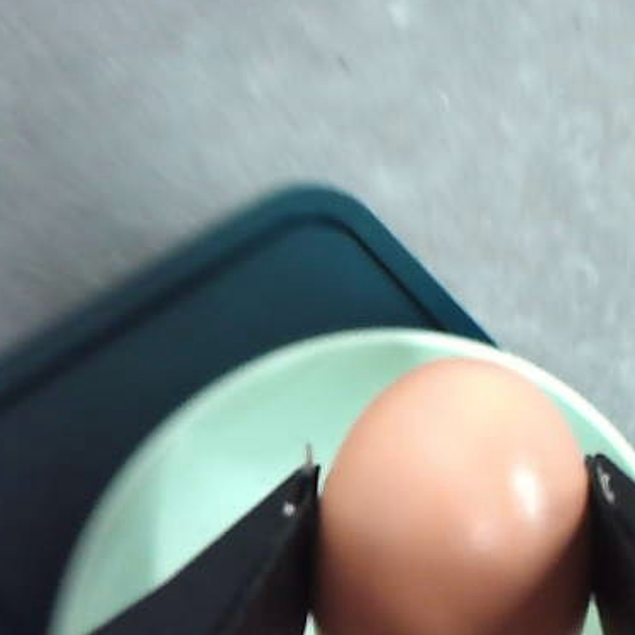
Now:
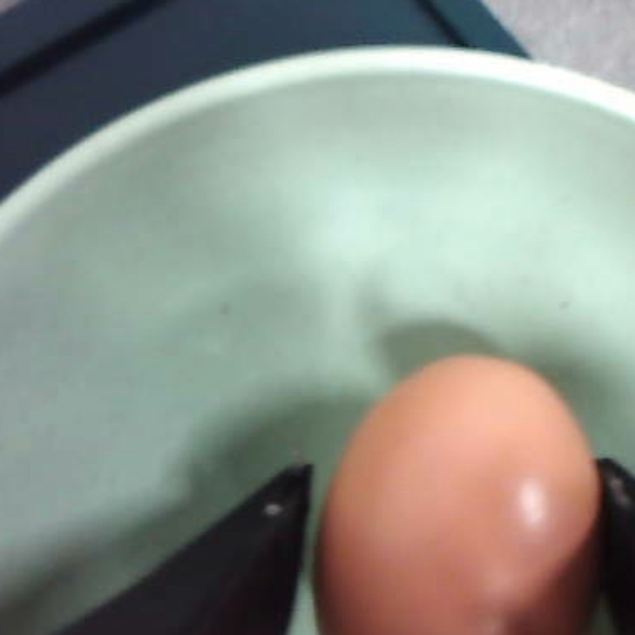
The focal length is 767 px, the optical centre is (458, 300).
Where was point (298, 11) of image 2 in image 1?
[302, 276]
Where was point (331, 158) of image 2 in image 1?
[331, 392]
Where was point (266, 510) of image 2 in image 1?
on the gripper
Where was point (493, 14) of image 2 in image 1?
[431, 270]
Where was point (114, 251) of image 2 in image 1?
[209, 454]
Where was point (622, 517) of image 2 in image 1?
on the gripper
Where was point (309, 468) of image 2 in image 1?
on the gripper
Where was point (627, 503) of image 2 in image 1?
on the gripper
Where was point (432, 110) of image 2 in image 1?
[388, 364]
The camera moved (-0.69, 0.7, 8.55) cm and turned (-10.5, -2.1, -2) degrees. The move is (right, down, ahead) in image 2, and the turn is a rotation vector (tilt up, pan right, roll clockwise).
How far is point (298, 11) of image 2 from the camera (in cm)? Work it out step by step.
In image 1: (302, 276)
Lens distortion: small
Without the rotation = (302, 276) rotated by (10.5, 2.1, 2) degrees = (331, 128)
Parallax in y = 128 - 11 = 117 px
Pixels from centre = 128 - 300 = -172 px
Depth = (focal length * move down - pixels from centre * move ahead) / parallax = (767 * 0.7 - (-172) * 8.55) / 117 = (536.9 - (-1470.6)) / 117 = 2007.5 / 117 = 17.2 cm
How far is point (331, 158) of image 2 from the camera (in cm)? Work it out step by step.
In image 1: (331, 392)
Lens distortion: small
Without the rotation = (331, 392) rotated by (10.5, 2.1, 2) degrees = (360, 247)
Parallax in y = 247 - 158 = 89 px
Pixels from centre = 247 - 300 = -53 px
Depth = (focal length * move down - pixels from centre * move ahead) / parallax = (767 * 0.7 - (-53) * 8.55) / 89 = (536.9 - (-453.15)) / 89 = 990.05 / 89 = 11.1 cm
